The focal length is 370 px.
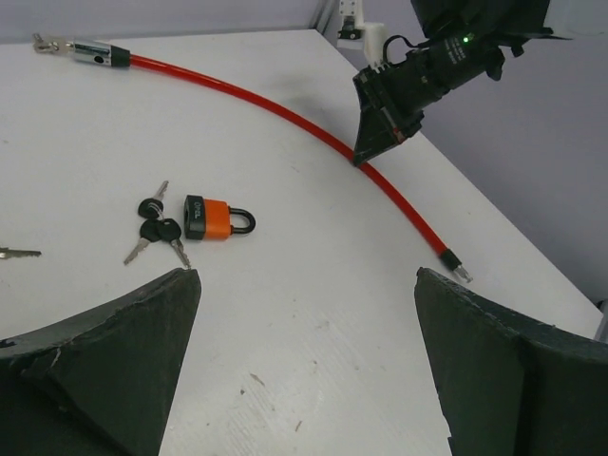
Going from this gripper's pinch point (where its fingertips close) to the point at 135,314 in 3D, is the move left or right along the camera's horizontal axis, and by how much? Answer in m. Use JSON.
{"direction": "left", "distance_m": 0.045}

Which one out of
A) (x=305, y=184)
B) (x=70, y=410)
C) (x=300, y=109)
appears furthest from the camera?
(x=300, y=109)

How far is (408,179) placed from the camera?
561mm

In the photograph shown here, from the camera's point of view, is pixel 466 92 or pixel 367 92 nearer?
pixel 367 92

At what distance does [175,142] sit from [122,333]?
1.241 ft

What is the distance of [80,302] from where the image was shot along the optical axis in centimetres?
29.8

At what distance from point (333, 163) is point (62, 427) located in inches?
18.54

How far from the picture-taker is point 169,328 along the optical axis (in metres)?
0.120

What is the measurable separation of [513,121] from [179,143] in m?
0.502

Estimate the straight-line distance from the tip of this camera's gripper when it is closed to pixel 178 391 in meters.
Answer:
0.201

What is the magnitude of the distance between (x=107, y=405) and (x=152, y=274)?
0.266 m

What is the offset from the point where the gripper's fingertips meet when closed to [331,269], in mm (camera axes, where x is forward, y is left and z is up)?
(261, -29, -23)

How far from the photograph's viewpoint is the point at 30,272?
29.7 centimetres

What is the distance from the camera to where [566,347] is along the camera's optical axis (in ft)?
0.236

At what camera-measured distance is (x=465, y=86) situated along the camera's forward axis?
61.1 centimetres

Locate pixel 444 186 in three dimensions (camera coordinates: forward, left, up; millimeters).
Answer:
(584, -219, 71)

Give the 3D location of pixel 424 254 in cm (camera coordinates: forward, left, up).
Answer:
(48.0, -15.4, -2.9)

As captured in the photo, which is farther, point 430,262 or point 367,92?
point 430,262

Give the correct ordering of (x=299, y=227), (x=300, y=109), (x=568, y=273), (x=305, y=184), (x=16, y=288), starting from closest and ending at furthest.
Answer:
(x=16, y=288), (x=299, y=227), (x=305, y=184), (x=300, y=109), (x=568, y=273)

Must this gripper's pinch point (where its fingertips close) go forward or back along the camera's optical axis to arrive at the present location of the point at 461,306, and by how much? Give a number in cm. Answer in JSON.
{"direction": "back", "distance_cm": 4.6}

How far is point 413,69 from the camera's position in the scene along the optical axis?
40.3cm

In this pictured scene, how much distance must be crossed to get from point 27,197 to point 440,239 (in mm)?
461

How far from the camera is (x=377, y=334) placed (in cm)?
38.6

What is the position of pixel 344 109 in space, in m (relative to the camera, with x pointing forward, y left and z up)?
(0.602, -0.065, 0.197)

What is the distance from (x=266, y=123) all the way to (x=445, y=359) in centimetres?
45.0

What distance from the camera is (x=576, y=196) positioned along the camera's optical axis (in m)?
0.559

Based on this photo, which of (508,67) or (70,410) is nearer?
(70,410)
